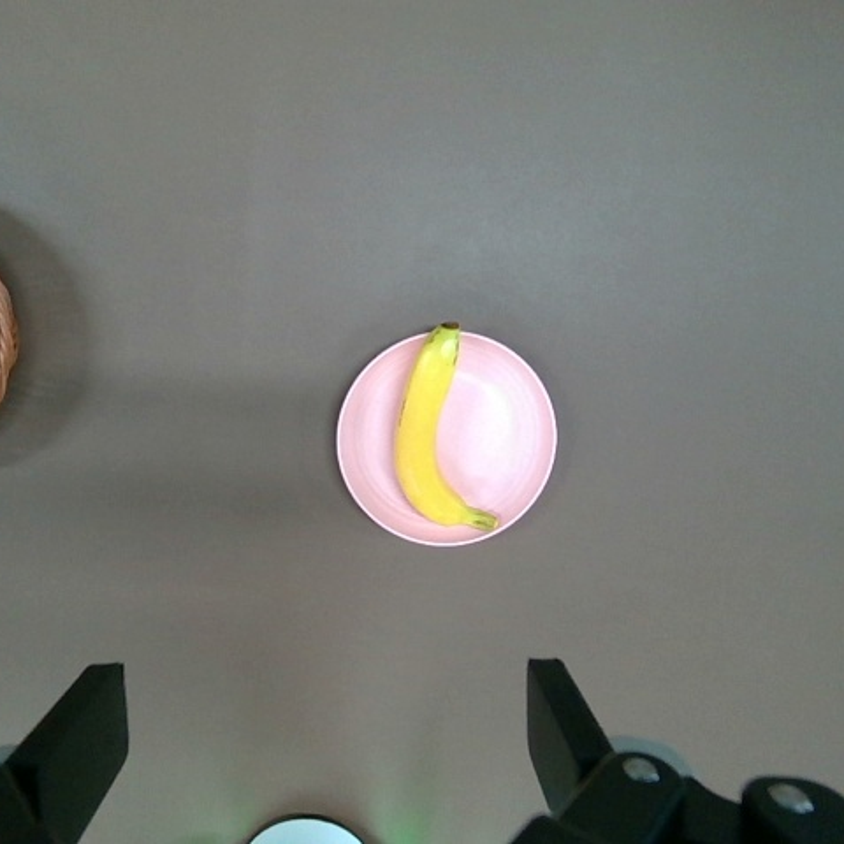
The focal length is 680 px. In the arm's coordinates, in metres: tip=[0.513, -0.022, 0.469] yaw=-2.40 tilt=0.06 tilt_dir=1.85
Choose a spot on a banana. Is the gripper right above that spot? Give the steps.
Banana: pixel (428, 491)
Spot straight below the gripper: (368, 404)
Gap right in the image ~ 0.052 m
Gap up in the image ~ -0.076 m
Image right, in the arm's axes = (cos(yaw), sin(yaw)) = (cos(-2.40), sin(-2.40)) = (-0.737, -0.675)
Image up, in the arm's axes = (-sin(yaw), cos(yaw)) = (0.675, -0.737)
Move = gap right * image right + gap up * image up = 0.052 * (-0.737, -0.675) + (-0.076) * (0.675, -0.737) = (-0.090, 0.021) m
New position = tip + move = (0.513, -0.022) + (-0.090, 0.021) = (0.423, -0.001) m
Distance to move = sqrt((-0.090)**2 + 0.021**2) = 0.092 m
Lined up (within 0.02 m)? 0.092 >= 0.02, so no
